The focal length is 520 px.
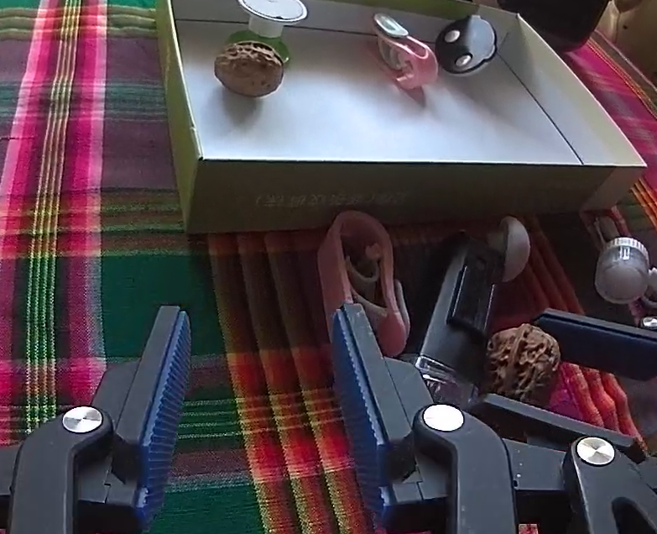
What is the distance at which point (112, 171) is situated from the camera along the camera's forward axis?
17.8 cm

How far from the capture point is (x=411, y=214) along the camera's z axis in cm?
20.2

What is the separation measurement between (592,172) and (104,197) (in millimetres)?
216

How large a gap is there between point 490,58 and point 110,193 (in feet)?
0.73

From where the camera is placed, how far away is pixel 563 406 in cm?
18.3

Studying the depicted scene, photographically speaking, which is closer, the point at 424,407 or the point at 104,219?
the point at 424,407

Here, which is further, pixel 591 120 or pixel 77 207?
pixel 591 120

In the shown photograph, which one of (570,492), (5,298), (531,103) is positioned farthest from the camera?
(531,103)

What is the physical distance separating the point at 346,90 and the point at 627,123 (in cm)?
26.1

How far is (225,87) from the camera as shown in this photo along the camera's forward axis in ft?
0.73

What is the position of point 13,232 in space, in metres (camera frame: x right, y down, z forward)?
(-0.106, -0.009, 0.152)

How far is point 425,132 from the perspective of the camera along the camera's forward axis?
25.2cm

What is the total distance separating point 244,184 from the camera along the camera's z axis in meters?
0.16

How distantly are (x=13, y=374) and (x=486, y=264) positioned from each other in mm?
160

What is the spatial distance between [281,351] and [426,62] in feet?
0.58

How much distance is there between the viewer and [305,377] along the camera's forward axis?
0.16 meters

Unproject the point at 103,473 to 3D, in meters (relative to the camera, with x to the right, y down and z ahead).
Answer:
(-0.034, 0.034, 0.072)

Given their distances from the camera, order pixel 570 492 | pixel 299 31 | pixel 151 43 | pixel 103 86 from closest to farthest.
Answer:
pixel 570 492 < pixel 103 86 < pixel 151 43 < pixel 299 31

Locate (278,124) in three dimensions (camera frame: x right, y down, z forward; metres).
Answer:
(-0.021, -0.062, 0.220)

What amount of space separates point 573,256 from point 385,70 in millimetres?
143

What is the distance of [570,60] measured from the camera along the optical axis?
398 mm

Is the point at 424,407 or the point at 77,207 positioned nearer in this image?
the point at 424,407

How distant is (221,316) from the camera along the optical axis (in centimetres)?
16.3
